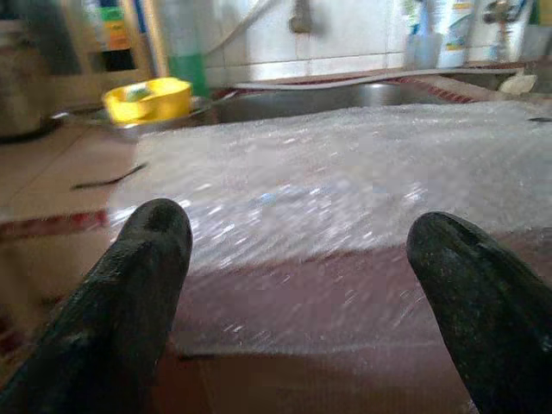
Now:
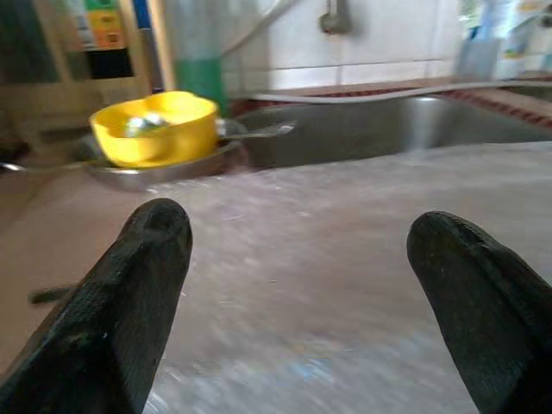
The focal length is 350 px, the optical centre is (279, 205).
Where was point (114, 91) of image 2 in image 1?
[123, 80]
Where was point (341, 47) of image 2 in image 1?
[309, 45]
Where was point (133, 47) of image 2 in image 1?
[135, 47]
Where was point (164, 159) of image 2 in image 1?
[153, 117]
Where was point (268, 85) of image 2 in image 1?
[249, 77]
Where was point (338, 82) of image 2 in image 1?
[307, 73]
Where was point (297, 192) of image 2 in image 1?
[234, 134]
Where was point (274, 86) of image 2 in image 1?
[254, 78]
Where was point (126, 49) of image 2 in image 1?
[130, 49]
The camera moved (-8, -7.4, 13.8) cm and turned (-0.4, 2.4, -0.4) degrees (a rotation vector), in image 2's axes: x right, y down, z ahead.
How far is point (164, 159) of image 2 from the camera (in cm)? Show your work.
In image 1: (153, 117)
Lens distortion: small
With the camera's turn undone = (153, 117) rotated by (0.4, -2.4, 0.4) degrees = (137, 112)
Parallax in y = 112 − 159 = -47 px
Pixels from centre = 112 − 205 = -93 px
Depth = (focal length × move down − pixels from centre × move ahead) ÷ parallax = (350 × (-7.4) − (-93) × 13.8) ÷ (-47) = (-2590 − (-1283.4)) ÷ (-47) = -1306.6 ÷ (-47) = 27.8 cm
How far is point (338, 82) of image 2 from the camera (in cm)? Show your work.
In image 1: (307, 73)
Lens distortion: small
With the camera's turn undone = (307, 73) rotated by (0.4, -2.4, 0.4) degrees = (293, 71)
Parallax in x = 293 − 338 = -45 px
Pixels from centre = 293 − 279 = 14 px
Depth = (focal length × move right − pixels from centre × move ahead) ÷ parallax = (350 × (-8) − 14 × 13.8) ÷ (-45) = (-2800 − 193.2) ÷ (-45) = -2993.2 ÷ (-45) = 66.5 cm
